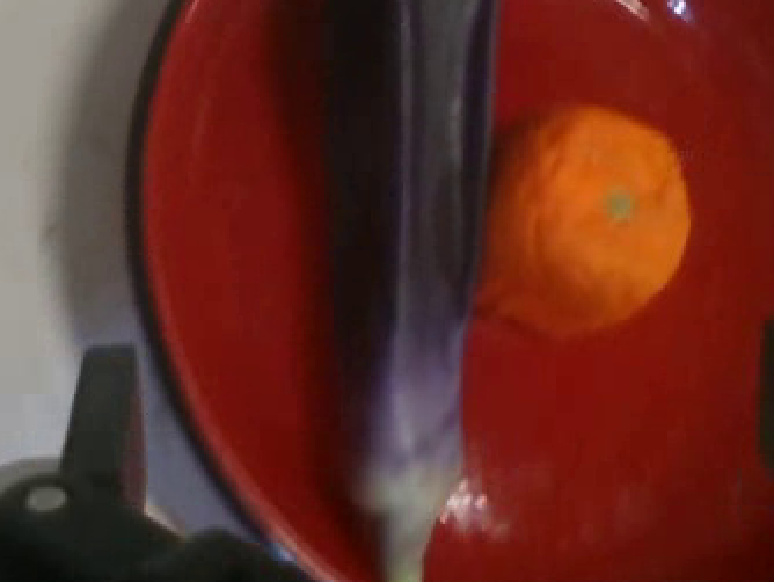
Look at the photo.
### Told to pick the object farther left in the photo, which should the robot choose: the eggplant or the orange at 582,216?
The eggplant.

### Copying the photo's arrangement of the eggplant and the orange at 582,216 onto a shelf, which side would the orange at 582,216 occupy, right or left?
Right.

